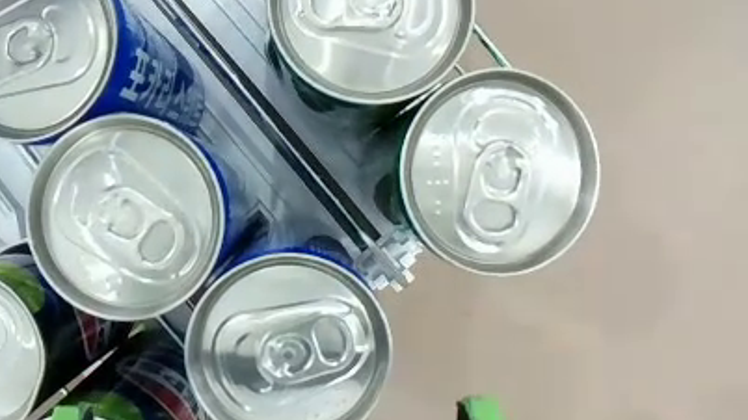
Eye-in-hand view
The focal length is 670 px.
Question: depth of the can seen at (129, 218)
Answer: about 0.165 m

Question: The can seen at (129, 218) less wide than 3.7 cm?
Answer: no

